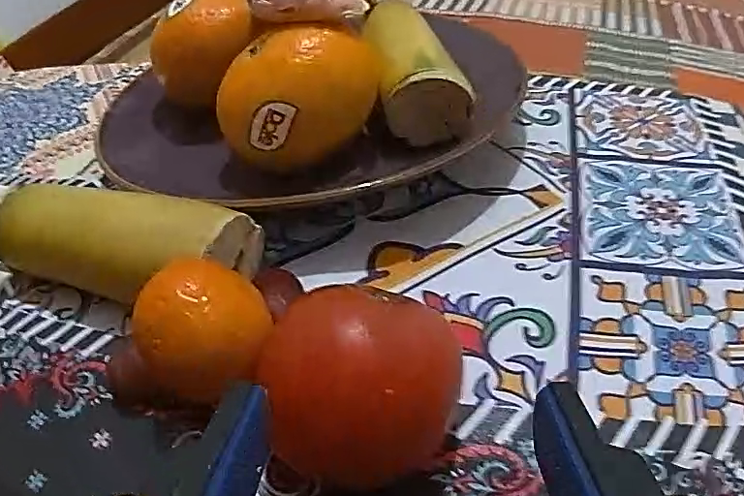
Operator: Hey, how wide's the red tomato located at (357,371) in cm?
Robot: Roughly 4.3cm.
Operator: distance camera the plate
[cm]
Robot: Roughly 24.9cm.
